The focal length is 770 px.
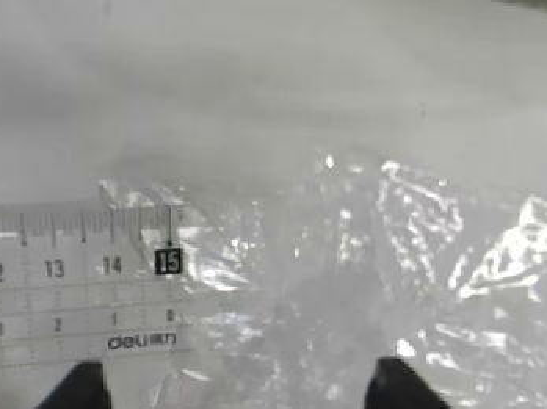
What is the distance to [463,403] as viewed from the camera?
20.2cm

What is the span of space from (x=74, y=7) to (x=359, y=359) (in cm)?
10.4

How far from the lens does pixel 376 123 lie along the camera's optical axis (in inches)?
6.69

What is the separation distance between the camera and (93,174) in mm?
150

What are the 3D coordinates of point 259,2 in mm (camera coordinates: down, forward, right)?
(-40, 153, -3)

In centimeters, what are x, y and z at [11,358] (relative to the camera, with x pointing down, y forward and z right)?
(2.7, 13.6, -4.7)

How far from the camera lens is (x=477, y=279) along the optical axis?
0.19 meters

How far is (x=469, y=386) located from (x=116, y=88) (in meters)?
0.12

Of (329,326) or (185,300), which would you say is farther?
(329,326)

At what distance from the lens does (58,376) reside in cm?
15.8

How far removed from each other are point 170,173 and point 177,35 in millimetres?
27

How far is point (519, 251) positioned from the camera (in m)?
0.20

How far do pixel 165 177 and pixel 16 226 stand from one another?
34 millimetres

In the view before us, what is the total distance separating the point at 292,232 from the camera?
17.0 cm

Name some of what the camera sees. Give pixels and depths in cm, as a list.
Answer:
- plastic sheet (428,296): 18.8 cm

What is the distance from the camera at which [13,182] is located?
0.475 feet

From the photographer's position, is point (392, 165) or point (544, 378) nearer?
point (392, 165)
